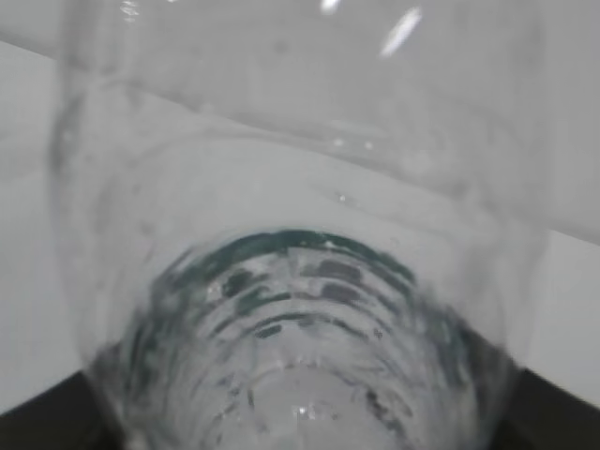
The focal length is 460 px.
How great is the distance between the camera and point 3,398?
256 mm

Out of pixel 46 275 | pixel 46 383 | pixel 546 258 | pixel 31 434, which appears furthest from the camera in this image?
pixel 546 258

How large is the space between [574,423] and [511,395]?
0.011m

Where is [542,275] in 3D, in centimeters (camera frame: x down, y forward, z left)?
(5.6, 38.7, -20.0)

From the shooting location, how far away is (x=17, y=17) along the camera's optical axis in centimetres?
56.5

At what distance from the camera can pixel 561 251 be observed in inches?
16.37

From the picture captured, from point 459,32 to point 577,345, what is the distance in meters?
0.259

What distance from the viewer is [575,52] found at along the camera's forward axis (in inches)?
14.62

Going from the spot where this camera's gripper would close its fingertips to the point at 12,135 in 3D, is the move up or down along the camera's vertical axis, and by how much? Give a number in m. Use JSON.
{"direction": "up", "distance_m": 0.100}

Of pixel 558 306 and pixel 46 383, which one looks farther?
pixel 558 306

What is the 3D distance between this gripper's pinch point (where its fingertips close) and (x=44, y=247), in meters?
0.303

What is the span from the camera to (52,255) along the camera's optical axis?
1.141 feet

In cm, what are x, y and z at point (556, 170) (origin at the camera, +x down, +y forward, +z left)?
(-3.5, 42.6, -23.4)

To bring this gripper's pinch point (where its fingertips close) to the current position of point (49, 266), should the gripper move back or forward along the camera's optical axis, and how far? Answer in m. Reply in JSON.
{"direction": "forward", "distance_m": 0.217}

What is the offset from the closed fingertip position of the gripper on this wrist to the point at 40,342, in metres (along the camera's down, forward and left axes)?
(0.058, 0.166, 0.161)

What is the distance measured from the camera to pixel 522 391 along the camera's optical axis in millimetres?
73

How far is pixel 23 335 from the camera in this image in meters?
0.291

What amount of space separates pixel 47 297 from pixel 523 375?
319 millimetres

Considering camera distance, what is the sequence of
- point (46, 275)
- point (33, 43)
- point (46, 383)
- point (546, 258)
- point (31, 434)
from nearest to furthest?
point (31, 434) < point (46, 383) < point (46, 275) < point (546, 258) < point (33, 43)

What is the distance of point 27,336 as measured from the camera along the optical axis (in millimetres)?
290

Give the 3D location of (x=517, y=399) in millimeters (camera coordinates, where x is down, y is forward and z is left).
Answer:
(29, 71, -33)

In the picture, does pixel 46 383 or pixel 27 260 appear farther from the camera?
pixel 27 260

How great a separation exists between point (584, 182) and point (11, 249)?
1.583ft

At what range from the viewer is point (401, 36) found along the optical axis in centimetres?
39.7

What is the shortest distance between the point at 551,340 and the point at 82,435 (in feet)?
1.137

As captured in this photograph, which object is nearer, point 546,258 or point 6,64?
point 546,258
